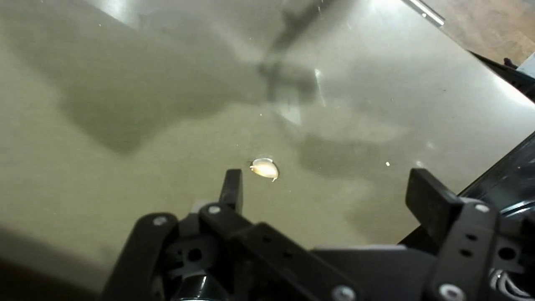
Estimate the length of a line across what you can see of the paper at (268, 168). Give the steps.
Actual size ≈ 3.3 cm
Endpoints: (252, 161), (279, 173)
Size in the image = √((279 - 252)² + (173 - 161)²) = 30 px
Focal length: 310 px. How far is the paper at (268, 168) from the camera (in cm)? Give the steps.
Distance from the camera = focal length × actual size / size in the image = 310 × 3.3 / 30 = 34.1 cm
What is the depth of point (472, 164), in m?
0.324
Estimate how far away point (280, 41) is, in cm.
26.8
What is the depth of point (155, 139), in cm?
32.5
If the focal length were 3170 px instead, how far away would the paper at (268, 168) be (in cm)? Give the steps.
Distance from the camera = focal length × actual size / size in the image = 3170 × 3.3 / 30 = 348.7 cm
